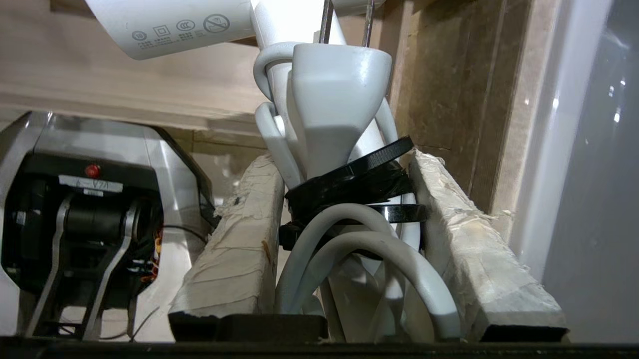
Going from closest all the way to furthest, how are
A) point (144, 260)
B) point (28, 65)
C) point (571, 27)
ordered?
point (571, 27), point (28, 65), point (144, 260)

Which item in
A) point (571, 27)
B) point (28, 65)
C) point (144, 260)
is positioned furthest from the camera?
point (144, 260)

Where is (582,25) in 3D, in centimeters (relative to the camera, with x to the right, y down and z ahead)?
(39.5, -23.5, 48.3)

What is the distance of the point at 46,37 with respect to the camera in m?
0.615

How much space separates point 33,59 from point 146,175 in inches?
11.75

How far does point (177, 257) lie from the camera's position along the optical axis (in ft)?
2.581

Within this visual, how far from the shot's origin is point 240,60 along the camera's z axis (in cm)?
69.2

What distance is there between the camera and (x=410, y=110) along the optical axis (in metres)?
0.819

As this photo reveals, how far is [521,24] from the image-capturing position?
494 millimetres

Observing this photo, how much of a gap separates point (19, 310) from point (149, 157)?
472 millimetres

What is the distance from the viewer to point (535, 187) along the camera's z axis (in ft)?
1.678

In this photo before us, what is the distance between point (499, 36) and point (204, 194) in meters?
0.714

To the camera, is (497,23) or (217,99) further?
(217,99)

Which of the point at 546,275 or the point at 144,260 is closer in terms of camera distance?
the point at 546,275

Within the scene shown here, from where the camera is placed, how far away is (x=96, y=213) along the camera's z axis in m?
0.769

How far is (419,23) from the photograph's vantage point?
800mm

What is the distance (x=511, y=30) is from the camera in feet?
1.679

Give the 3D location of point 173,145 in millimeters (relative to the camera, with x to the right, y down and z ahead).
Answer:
(-337, -81, 732)

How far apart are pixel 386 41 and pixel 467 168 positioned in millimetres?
326

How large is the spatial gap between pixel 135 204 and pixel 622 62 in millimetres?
1014

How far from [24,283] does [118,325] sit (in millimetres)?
265

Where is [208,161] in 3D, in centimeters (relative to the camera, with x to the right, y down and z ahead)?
(-33.7, -5.9, 96.4)
